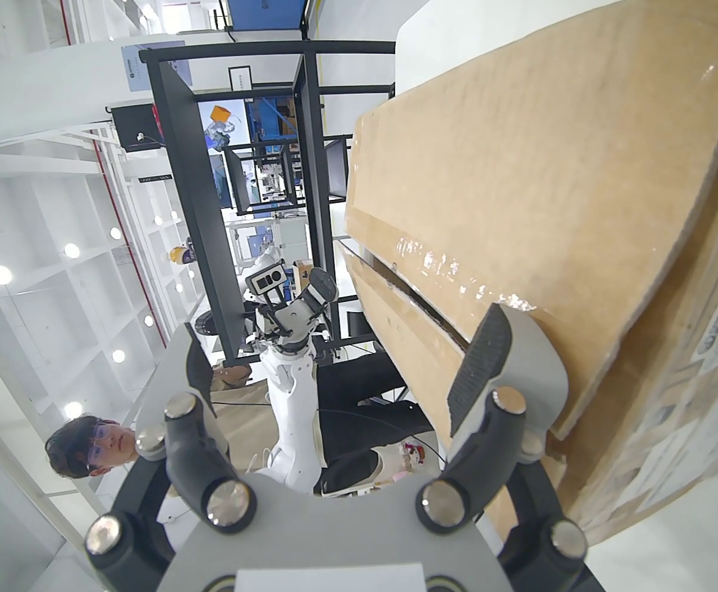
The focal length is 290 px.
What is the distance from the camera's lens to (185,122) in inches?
27.16

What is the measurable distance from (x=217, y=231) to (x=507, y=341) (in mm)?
908

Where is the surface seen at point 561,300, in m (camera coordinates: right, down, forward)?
(0.058, 0.002, 0.083)

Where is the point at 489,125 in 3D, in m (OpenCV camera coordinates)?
(0.049, -0.064, 0.107)

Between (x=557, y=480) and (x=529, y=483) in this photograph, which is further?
(x=557, y=480)

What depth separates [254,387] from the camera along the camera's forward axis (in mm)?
1002

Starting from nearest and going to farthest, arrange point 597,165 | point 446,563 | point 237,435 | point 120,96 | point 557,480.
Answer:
1. point 446,563
2. point 597,165
3. point 557,480
4. point 237,435
5. point 120,96

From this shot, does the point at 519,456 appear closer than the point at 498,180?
Yes

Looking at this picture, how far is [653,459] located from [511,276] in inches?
3.73

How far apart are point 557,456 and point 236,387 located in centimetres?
107.0

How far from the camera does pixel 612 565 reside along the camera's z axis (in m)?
0.259

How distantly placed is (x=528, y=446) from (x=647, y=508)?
6.09 inches

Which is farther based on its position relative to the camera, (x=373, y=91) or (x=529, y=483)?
(x=373, y=91)

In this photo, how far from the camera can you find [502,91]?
3.99 inches

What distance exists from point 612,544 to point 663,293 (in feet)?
1.165

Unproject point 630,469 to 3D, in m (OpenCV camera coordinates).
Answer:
(0.098, 0.063, 0.099)

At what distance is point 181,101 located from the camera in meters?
0.679

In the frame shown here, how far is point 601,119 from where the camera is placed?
0.239ft

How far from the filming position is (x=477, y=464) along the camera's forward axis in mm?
64

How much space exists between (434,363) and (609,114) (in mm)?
143

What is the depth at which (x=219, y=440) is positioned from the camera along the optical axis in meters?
0.075

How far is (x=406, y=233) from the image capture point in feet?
0.572

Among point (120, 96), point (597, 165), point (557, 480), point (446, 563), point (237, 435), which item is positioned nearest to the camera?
point (446, 563)
